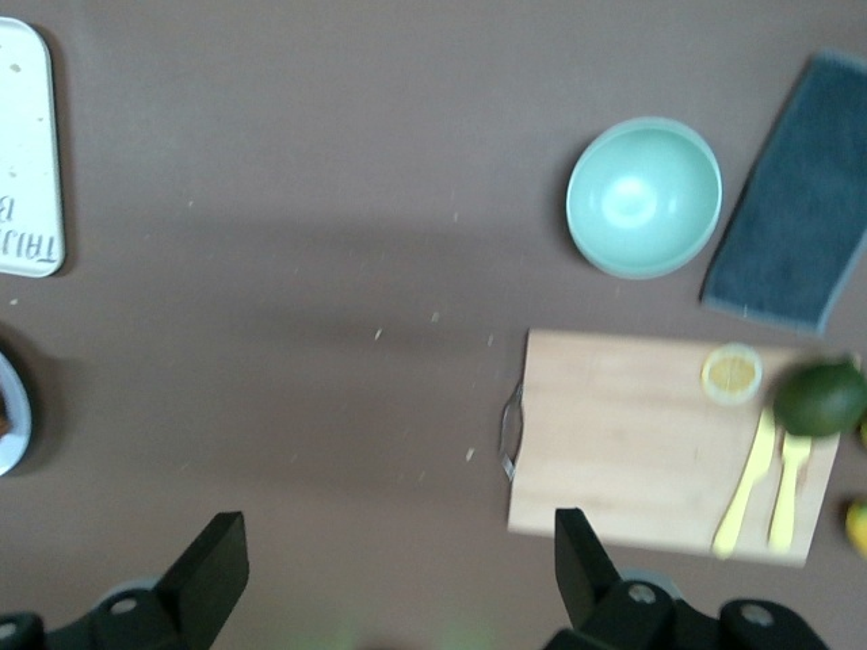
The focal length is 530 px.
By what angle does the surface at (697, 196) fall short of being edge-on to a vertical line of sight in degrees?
39

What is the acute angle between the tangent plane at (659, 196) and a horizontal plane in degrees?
18

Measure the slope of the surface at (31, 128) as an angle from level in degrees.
1

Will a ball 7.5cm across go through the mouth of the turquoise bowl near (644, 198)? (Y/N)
Y

